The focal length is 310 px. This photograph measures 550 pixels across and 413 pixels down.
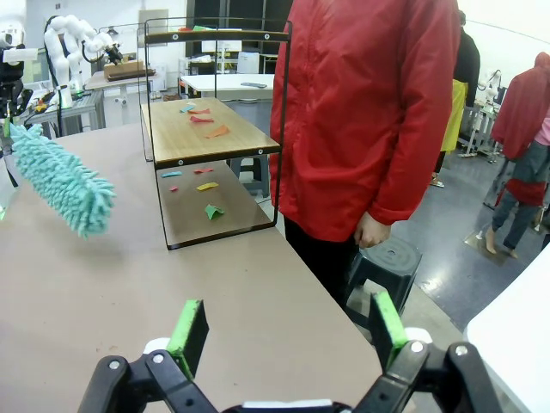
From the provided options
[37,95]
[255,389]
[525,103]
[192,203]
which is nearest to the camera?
[255,389]

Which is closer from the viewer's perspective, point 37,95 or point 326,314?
point 326,314

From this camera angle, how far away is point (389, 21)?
0.421 m

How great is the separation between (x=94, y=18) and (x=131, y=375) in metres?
6.727

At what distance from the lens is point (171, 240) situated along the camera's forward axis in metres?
0.527

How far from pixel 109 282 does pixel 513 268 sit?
2258mm

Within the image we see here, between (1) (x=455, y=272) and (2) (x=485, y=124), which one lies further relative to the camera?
(2) (x=485, y=124)

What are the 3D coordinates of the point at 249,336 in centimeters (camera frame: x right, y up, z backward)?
(-3.4, -15.6, -37.6)

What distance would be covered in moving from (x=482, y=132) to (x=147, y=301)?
14.761ft

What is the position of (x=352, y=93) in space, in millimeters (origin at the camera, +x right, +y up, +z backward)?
(132, 211, -495)

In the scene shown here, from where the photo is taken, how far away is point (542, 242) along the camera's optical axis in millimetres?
1919

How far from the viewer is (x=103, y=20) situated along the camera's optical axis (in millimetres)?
4520

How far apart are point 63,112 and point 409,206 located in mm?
2379

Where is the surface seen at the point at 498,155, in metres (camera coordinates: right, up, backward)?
(3.180, 0.863, -3.572)

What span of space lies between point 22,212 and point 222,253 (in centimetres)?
51.2

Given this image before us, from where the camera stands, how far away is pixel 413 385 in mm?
78

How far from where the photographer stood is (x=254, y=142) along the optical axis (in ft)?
1.641

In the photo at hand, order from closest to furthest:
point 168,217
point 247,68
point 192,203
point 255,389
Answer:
1. point 255,389
2. point 168,217
3. point 192,203
4. point 247,68

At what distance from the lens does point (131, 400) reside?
0.272 ft

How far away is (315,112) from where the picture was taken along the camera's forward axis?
546mm

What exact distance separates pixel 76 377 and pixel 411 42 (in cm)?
68.8

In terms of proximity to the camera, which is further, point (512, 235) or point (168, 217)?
point (512, 235)

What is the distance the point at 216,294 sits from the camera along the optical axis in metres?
0.432
